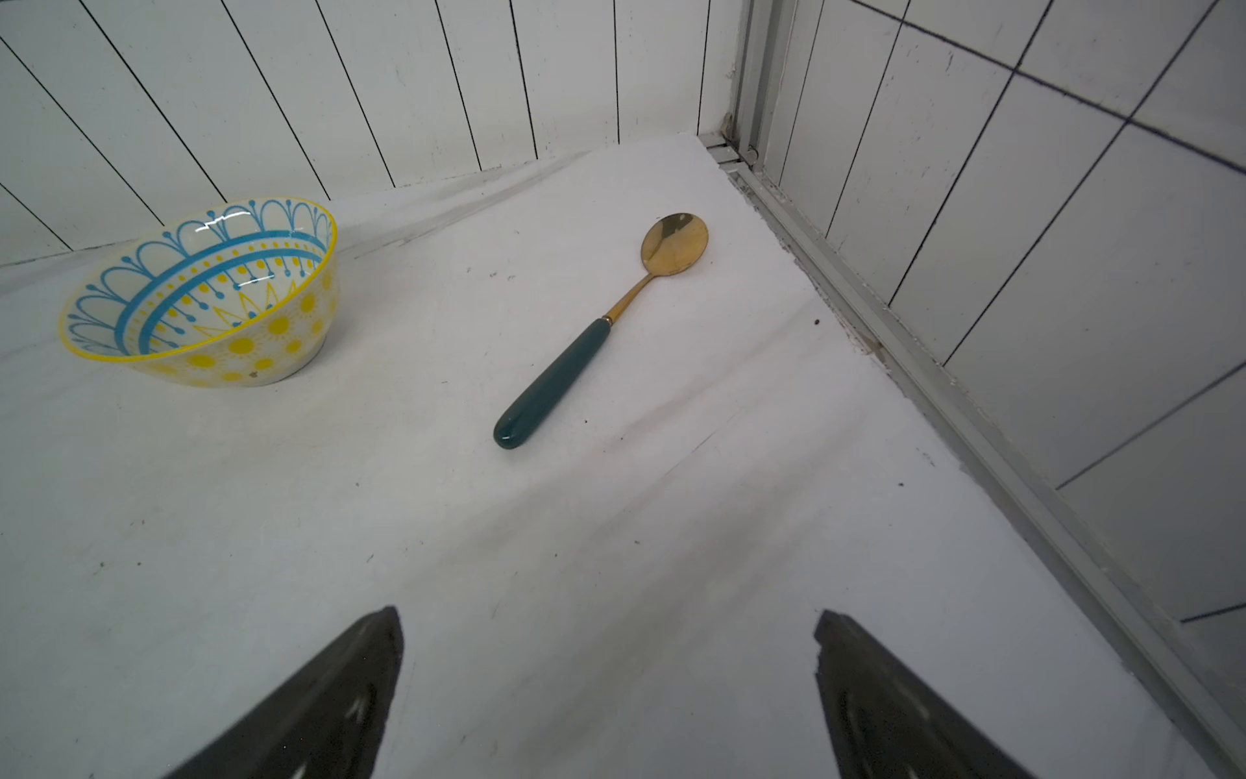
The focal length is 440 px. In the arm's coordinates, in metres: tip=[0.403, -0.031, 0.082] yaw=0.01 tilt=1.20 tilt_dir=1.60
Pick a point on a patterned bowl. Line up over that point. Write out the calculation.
Patterned bowl: pixel (209, 306)
Where the gripper would land: (624, 697)
Offset right in the picture: about -0.239 m
Offset up in the picture: about 0.177 m
Picture right, in the arm's axes = (cos(yaw), sin(yaw)) = (cos(0.01), sin(0.01)) = (1.000, 0.010)
Picture up, in the arm's axes = (-sin(yaw), cos(yaw)) = (-0.010, 1.000)
Move = offset right * picture right + offset up * picture up = -0.239 * (1.000, 0.010) + 0.177 * (-0.010, 1.000) = (-0.241, 0.175) m
Target = tip + move = (0.403, -0.031) + (-0.241, 0.175) = (0.162, 0.144) m
Length of the move = sqrt((-0.241)^2 + 0.175^2) = 0.298 m
Already lined up (within 0.02 m)? 0.298 >= 0.02, so no
